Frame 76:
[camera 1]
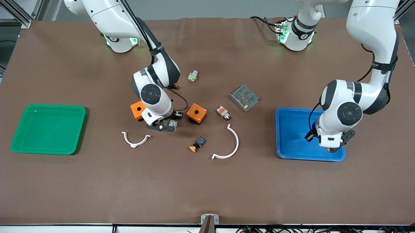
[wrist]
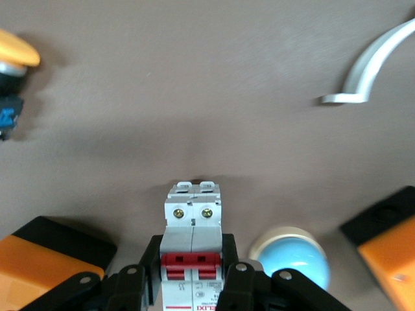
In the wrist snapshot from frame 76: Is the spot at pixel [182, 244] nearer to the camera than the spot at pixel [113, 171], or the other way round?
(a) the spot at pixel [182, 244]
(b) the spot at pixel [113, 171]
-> a
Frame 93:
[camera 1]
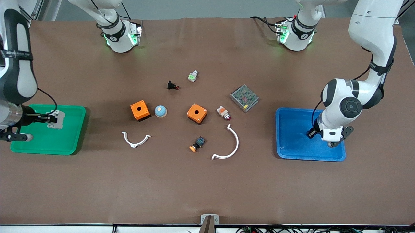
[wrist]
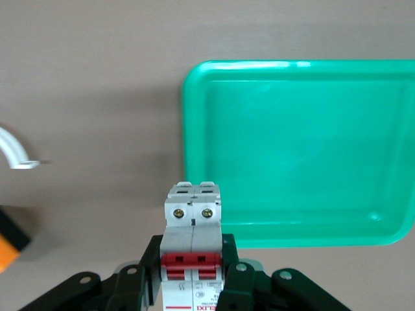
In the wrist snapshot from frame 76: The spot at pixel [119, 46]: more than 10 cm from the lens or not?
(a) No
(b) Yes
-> b
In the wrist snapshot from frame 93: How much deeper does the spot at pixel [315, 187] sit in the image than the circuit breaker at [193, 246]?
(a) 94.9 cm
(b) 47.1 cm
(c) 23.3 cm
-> c
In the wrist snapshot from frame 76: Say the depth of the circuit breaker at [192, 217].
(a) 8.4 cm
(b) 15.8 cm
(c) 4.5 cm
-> b
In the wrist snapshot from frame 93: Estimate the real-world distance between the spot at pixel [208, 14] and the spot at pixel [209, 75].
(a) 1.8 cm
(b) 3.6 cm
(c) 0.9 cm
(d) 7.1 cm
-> d
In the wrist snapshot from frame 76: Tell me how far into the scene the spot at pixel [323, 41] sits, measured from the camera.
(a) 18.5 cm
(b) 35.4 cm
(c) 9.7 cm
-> a
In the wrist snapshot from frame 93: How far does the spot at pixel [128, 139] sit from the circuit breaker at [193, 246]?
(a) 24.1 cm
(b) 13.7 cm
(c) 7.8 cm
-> a
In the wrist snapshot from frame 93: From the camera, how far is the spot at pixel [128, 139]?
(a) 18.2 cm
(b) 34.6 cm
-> b
